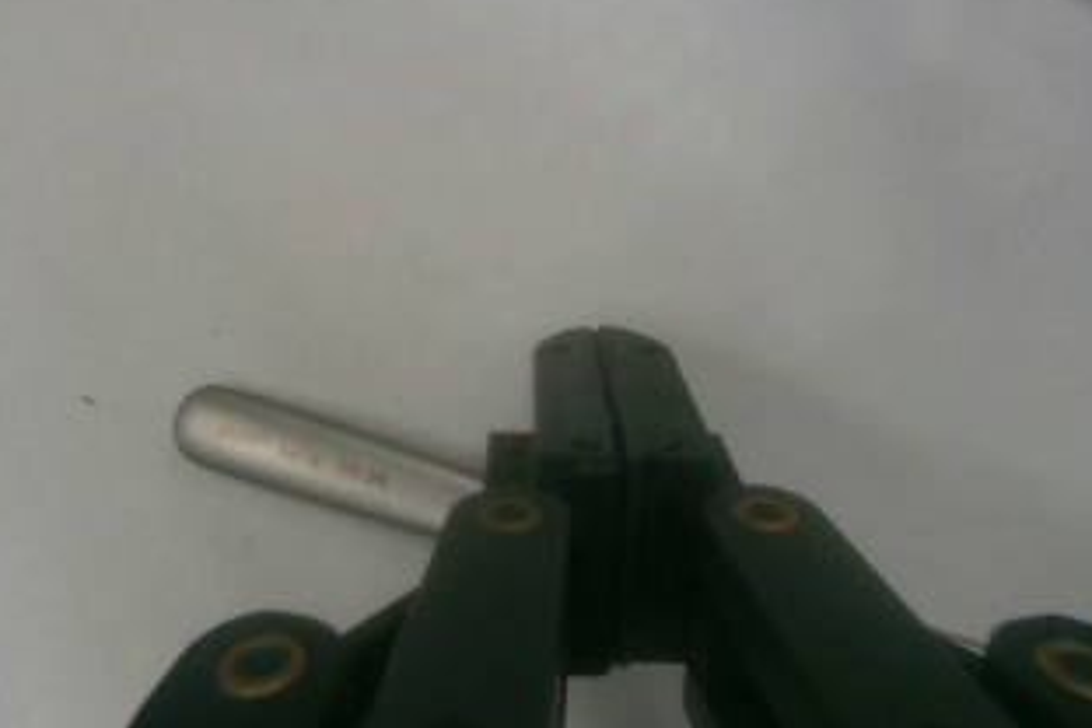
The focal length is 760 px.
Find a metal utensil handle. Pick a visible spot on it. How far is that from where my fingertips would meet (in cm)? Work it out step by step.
Where the fingertips would meet: pixel (588, 384), depth: about 11.2 cm
Metal utensil handle: pixel (246, 435), depth: about 12.1 cm
Ahead = object depth - fingertip depth = 12.1 - 11.2 = 0.9 cm
Right of the fingertips: about -5.3 cm
Down from the fingertips: about 0.9 cm
Distance = sqrt(ahead^2 + right^2 + down^2) = sqrt(0.9^2 + (-5.3)^2 + 0.9^2) = 5.5 cm
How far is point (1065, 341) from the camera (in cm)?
10.1
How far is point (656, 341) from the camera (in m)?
0.111
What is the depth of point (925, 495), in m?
0.102
